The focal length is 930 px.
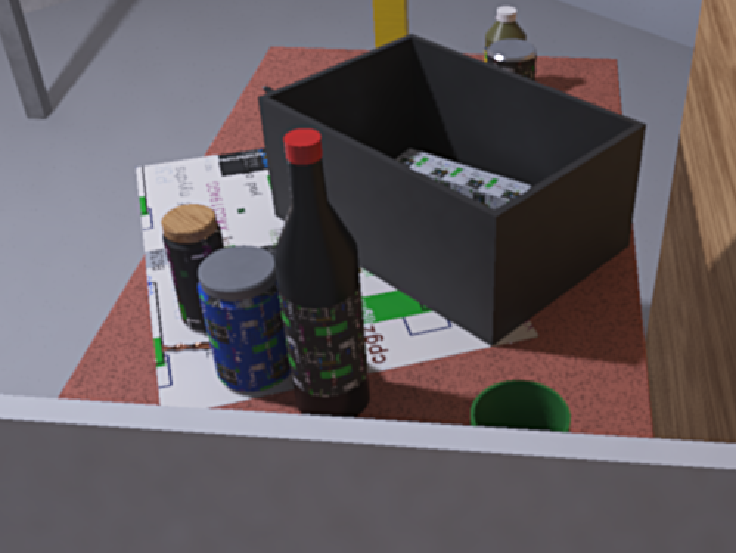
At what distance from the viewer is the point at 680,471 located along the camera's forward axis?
20.81 inches

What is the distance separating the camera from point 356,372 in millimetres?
901

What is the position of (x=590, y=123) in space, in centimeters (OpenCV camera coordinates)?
(26.4, -18.2, 108.6)

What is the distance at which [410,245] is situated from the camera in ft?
3.392

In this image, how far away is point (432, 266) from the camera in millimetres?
1020

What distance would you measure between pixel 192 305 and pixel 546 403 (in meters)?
0.411

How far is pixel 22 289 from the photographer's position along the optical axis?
2.396 metres

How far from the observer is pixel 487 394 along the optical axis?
32.75 inches

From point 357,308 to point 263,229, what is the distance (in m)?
0.382

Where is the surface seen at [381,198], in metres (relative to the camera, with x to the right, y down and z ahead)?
(0.015, -0.087, 1.036)

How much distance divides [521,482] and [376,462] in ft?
0.293

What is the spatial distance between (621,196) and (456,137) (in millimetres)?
292

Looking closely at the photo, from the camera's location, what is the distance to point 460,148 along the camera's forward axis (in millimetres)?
1284

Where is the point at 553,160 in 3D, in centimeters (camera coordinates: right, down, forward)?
(23.4, -14.7, 115.9)

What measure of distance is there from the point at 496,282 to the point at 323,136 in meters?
0.270

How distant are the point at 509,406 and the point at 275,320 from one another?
0.811 ft

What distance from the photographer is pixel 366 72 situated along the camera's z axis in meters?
1.230

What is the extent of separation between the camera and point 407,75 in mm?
1286
